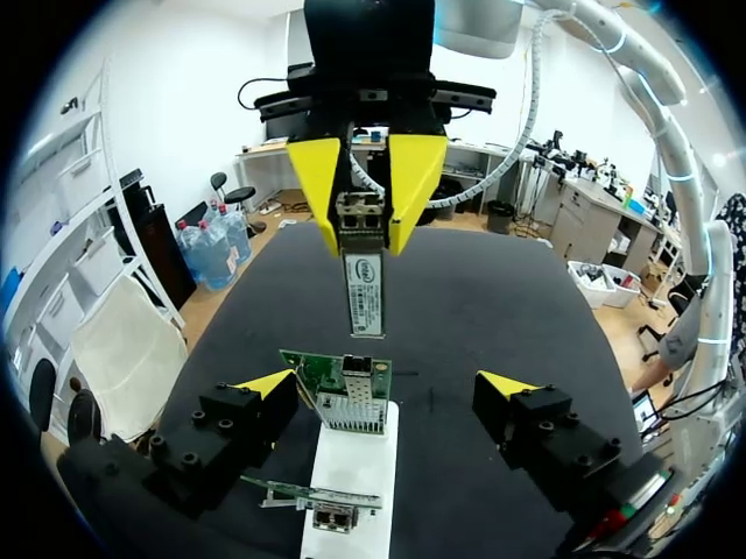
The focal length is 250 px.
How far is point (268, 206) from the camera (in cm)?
257.6
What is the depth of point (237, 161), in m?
2.053
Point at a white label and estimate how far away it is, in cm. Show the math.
Position in the image: (364, 267)
Edges: (348, 296), (380, 294)
Size in the image = √((380 - 348)² + (296 - 294)²) = 32 px
Actual size ≈ 1.5 cm
Distance = focal length · actual size / size in the image = 250 · 1.5 / 32 = 11.7 cm
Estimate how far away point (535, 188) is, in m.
1.907
